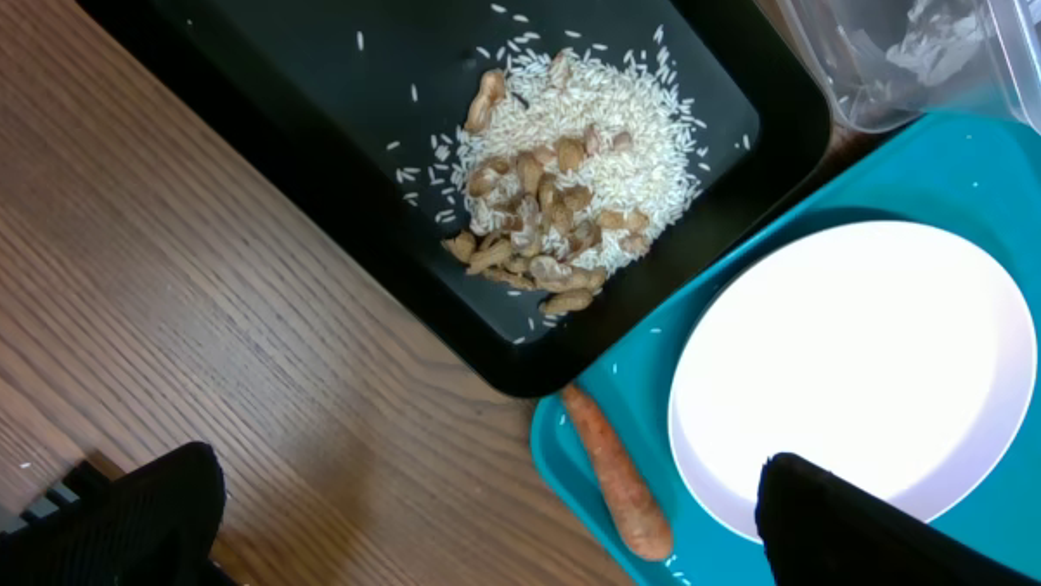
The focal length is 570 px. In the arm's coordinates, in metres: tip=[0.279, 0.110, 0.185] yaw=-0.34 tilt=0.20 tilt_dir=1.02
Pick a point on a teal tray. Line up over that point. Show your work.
Teal tray: pixel (953, 177)
Where the gripper would land: (474, 247)
Error right in the image ≈ 0.235 m
Error up in the image ≈ 0.034 m
Image right, in the arm's axes = (cos(yaw), sin(yaw)) = (cos(-0.34), sin(-0.34)) = (0.943, -0.333)
Image up, in the arm's axes = (-sin(yaw), cos(yaw)) = (0.333, 0.943)
Move = error right * image right + error up * image up = 0.235 * (0.943, -0.333) + 0.034 * (0.333, 0.943) = (0.233, -0.046) m
New position = tip + move = (0.279, 0.110) + (0.233, -0.046) = (0.512, 0.064) m
Length of the move = sqrt(0.233^2 + (-0.046)^2) = 0.237 m
Lined up to begin with (within 0.02 m)? 0.237 >= 0.02, so no
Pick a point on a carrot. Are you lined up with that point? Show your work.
Carrot: pixel (631, 501)
Where the gripper would land: (474, 247)
Error right in the image ≈ 0.082 m
Error up in the image ≈ -0.132 m
Image right, in the arm's axes = (cos(yaw), sin(yaw)) = (cos(-0.34), sin(-0.34)) = (0.943, -0.333)
Image up, in the arm's axes = (-sin(yaw), cos(yaw)) = (0.333, 0.943)
Move = error right * image right + error up * image up = 0.082 * (0.943, -0.333) + (-0.132) * (0.333, 0.943) = (0.033, -0.152) m
New position = tip + move = (0.279, 0.110) + (0.033, -0.152) = (0.312, -0.042) m
Length of the move = sqrt(0.033^2 + (-0.152)^2) = 0.156 m
Lined up (within 0.02 m)? 0.156 >= 0.02, so no
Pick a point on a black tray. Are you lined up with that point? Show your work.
Black tray: pixel (238, 28)
Where the gripper would land: (474, 247)
Error right in the image ≈ -0.105 m
Error up in the image ≈ 0.096 m
Image right, in the arm's axes = (cos(yaw), sin(yaw)) = (cos(-0.34), sin(-0.34)) = (0.943, -0.333)
Image up, in the arm's axes = (-sin(yaw), cos(yaw)) = (0.333, 0.943)
Move = error right * image right + error up * image up = -0.105 * (0.943, -0.333) + 0.096 * (0.333, 0.943) = (-0.067, 0.125) m
New position = tip + move = (0.279, 0.110) + (-0.067, 0.125) = (0.212, 0.235) m
Length of the move = sqrt((-0.067)^2 + 0.125^2) = 0.142 m
Lined up (within 0.02 m)? 0.142 >= 0.02, so no
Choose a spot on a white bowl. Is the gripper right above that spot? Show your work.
White bowl: pixel (858, 363)
Where the gripper would land: (474, 247)
Error right in the image ≈ 0.205 m
Error up in the image ≈ -0.064 m
Image right, in the arm's axes = (cos(yaw), sin(yaw)) = (cos(-0.34), sin(-0.34)) = (0.943, -0.333)
Image up, in the arm's axes = (-sin(yaw), cos(yaw)) = (0.333, 0.943)
Move = error right * image right + error up * image up = 0.205 * (0.943, -0.333) + (-0.064) * (0.333, 0.943) = (0.172, -0.129) m
New position = tip + move = (0.279, 0.110) + (0.172, -0.129) = (0.451, -0.019) m
Length of the move = sqrt(0.172^2 + (-0.129)^2) = 0.215 m
Lined up (within 0.02 m)? 0.215 >= 0.02, so no
